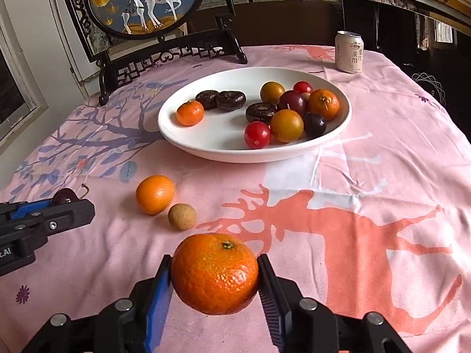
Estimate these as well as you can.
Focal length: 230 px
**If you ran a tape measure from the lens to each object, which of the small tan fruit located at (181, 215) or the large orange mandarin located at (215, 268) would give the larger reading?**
The small tan fruit

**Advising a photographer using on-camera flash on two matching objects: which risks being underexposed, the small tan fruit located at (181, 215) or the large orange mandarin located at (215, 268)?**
The small tan fruit

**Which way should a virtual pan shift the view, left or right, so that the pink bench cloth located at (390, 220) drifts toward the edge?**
Left

